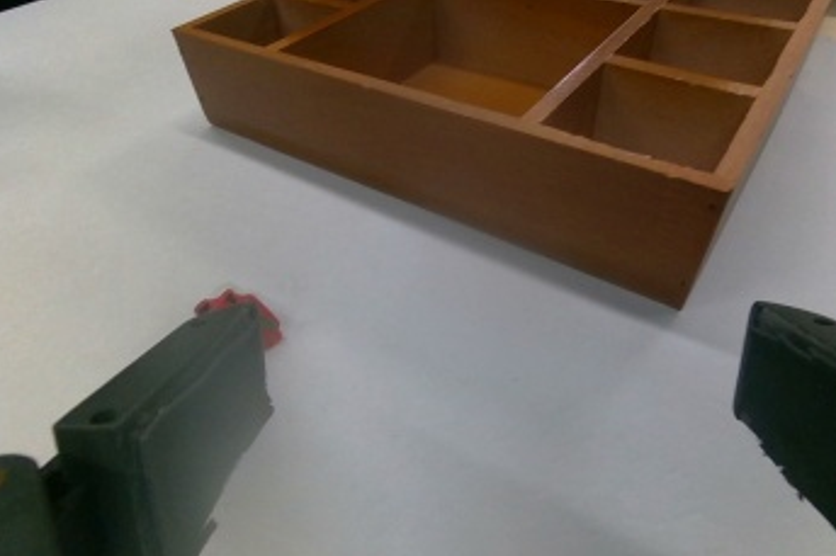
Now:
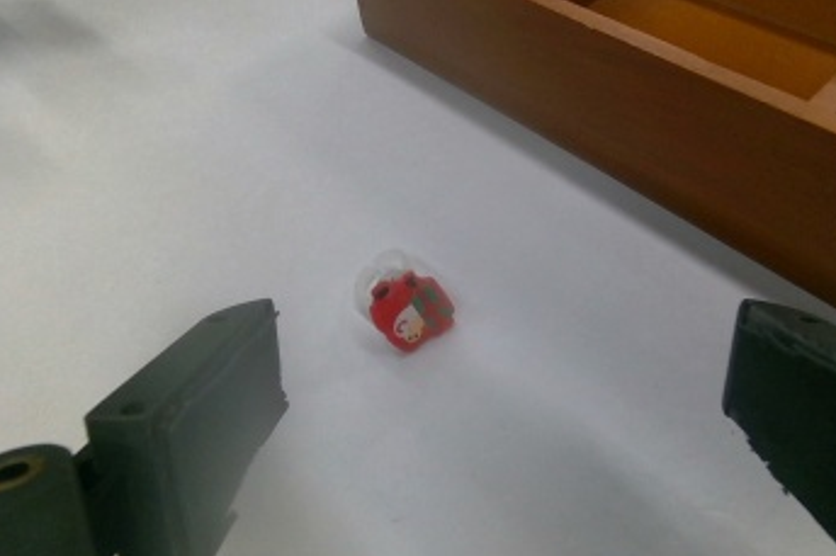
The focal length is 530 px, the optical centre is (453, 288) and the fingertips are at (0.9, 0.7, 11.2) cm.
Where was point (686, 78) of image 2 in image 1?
[435, 114]
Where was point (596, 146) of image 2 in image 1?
[398, 182]
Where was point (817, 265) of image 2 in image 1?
[570, 244]
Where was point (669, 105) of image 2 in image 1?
[433, 137]
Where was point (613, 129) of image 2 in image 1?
[405, 165]
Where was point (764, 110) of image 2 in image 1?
[490, 127]
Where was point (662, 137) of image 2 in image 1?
[437, 163]
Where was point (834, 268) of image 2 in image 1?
[581, 243]
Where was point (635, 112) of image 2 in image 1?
[414, 148]
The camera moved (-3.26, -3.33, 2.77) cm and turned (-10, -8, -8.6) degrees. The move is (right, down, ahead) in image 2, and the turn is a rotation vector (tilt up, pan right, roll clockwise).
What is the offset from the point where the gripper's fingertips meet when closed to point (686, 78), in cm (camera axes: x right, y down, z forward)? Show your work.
In image 1: (435, 114)
Lens distortion: small
Without the rotation = (435, 114) rotated by (10, 8, 8.6) degrees = (547, 7)
Shift in x = 547 - 686 = -139 px
Pixels from centre = 547 - 453 = 94 px
Depth = (focal length × move right - pixels from centre × move ahead) / shift = (530 × (-3.26) - 94 × 2.77) / (-139) = (-1727.8 - 260.38) / (-139) = -1988.18 / (-139) = 14.3 cm
Right of the camera = (x - centre x) × depth / focal length = (686 - 453) × 14.3 / 530 = 6.3 cm
Down from the camera = (y - centre y) × depth / focal length = (78 - 288) × 14.3 / 530 = -5.7 cm
Offset = (right, down, depth) - fingertips = (6.3, -5.7, 14.3) - (0.9, 0.7, 11.2) = (5.4, -6.4, 3.1) cm
Between the fingers? no
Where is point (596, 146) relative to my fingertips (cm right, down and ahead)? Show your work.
In image 1: (398, 182)
Lens distortion: small
Without the rotation = (398, 182) rotated by (10, 8, 8.6) degrees = (496, 80)
Shift in x = 496 - 596 = -100 px
Pixels from centre = 496 - 453 = 43 px
Depth = (focal length × move right - pixels from centre × move ahead) / shift = (530 × (-3.26) - 43 × 2.77) / (-100) = (-1727.8 - 119.11) / (-100) = -1846.91 / (-100) = 18.5 cm
Right of the camera = (x - centre x) × depth / focal length = (596 - 453) × 18.5 / 530 = 5.0 cm
Down from the camera = (y - centre y) × depth / focal length = (146 - 288) × 18.5 / 530 = -5.0 cm
Offset = (right, down, depth) - fingertips = (5.0, -5.0, 18.5) - (0.9, 0.7, 11.2) = (4.1, -5.7, 7.3) cm
Between the fingers? no
